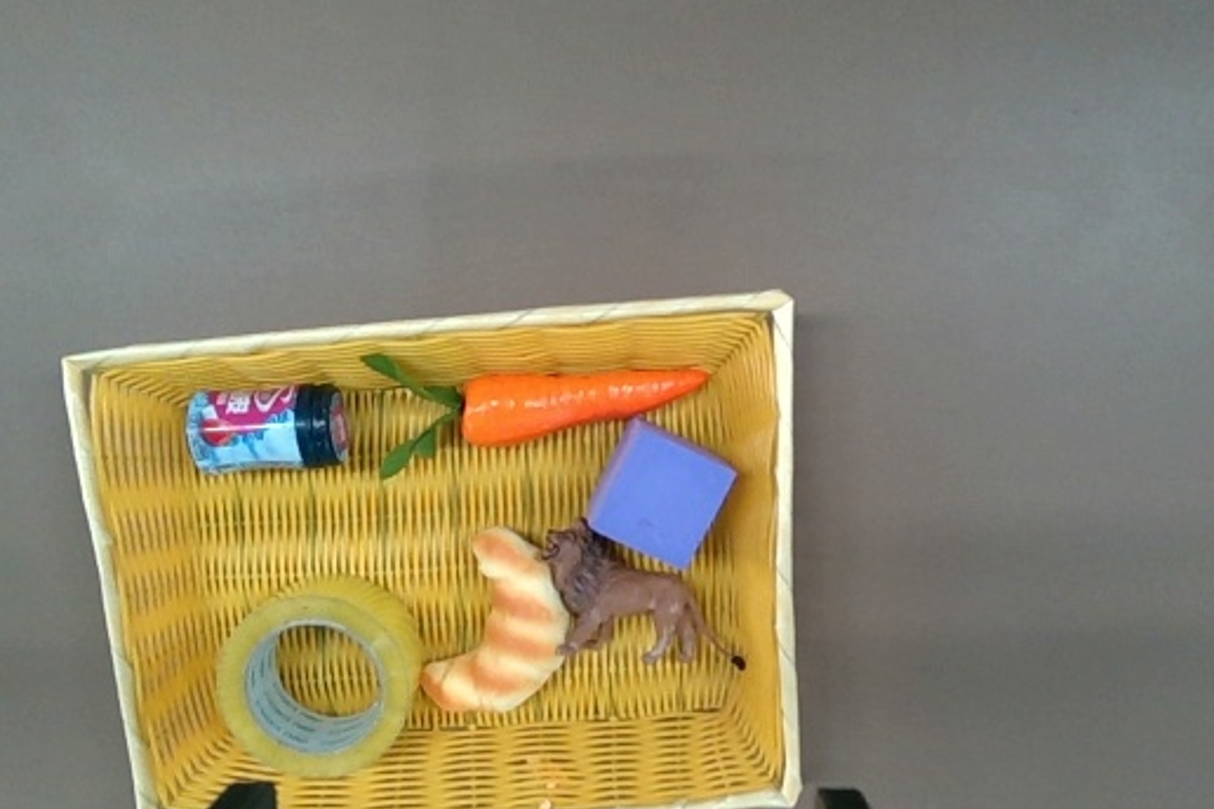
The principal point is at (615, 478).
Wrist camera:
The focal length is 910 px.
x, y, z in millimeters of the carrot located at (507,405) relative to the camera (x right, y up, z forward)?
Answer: (-61, 41, 517)
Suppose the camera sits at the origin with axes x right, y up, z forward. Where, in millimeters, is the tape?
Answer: (-190, -156, 543)
